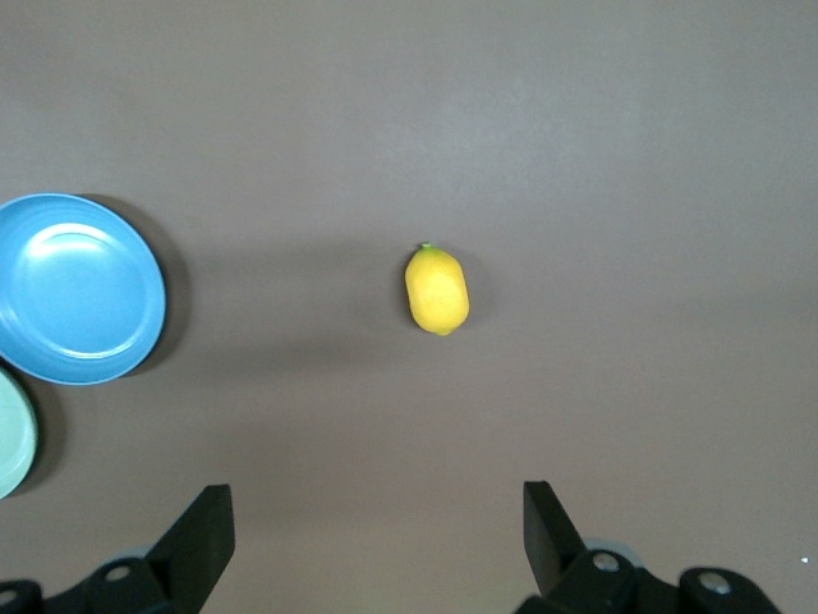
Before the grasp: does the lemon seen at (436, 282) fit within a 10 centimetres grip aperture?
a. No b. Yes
b

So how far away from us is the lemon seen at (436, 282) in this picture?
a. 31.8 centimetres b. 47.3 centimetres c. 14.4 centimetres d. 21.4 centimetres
b

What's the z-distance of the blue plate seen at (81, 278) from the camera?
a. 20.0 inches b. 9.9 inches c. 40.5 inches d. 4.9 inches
a

